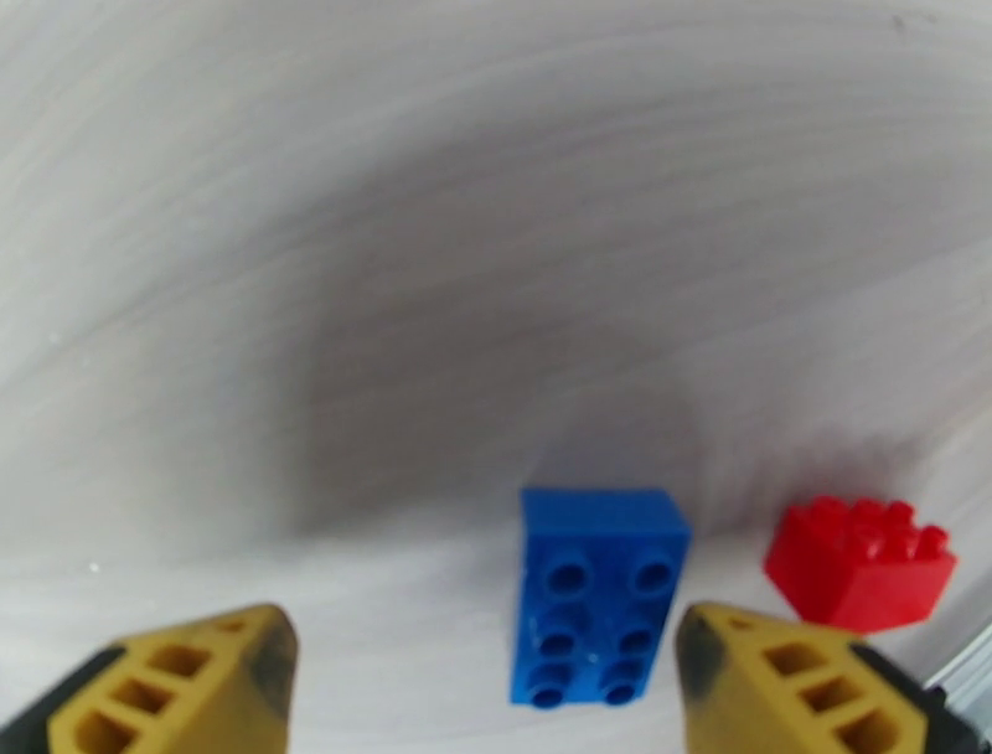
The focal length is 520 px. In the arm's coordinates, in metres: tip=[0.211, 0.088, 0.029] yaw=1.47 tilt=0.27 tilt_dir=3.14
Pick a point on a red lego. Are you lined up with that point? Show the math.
Red lego: pixel (856, 569)
Where the gripper would land: (503, 582)
Offset right in the picture ~ 0.073 m
Offset up in the picture ~ 0.012 m
Picture right, in the arm's axes = (cos(yaw), sin(yaw)) = (cos(1.47), sin(1.47)) = (0.101, 0.995)
Picture up, in the arm's axes = (-sin(yaw), cos(yaw)) = (-0.995, 0.101)
Move = offset right * picture right + offset up * picture up = 0.073 * (0.101, 0.995) + 0.012 * (-0.995, 0.101) = (-0.005, 0.074) m
Target = tip + move = (0.211, 0.088) + (-0.005, 0.074) = (0.206, 0.162) m
Distance to move = sqrt((-0.005)**2 + 0.074**2) = 0.074 m
Lined up (within 0.02 m)? 0.074 >= 0.02, so no
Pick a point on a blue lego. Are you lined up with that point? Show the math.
Blue lego: pixel (604, 556)
Where the gripper would land: (503, 582)
Offset right in the picture ~ 0.018 m
Offset up in the picture ~ 0.018 m
Picture right, in the arm's axes = (cos(yaw), sin(yaw)) = (cos(1.47), sin(1.47)) = (0.101, 0.995)
Picture up, in the arm's axes = (-sin(yaw), cos(yaw)) = (-0.995, 0.101)
Move = offset right * picture right + offset up * picture up = 0.018 * (0.101, 0.995) + 0.018 * (-0.995, 0.101) = (-0.016, 0.020) m
Target = tip + move = (0.211, 0.088) + (-0.016, 0.020) = (0.195, 0.108) m
Distance to move = sqrt((-0.016)**2 + 0.020**2) = 0.026 m
Lined up (within 0.02 m)? 0.026 >= 0.02, so no
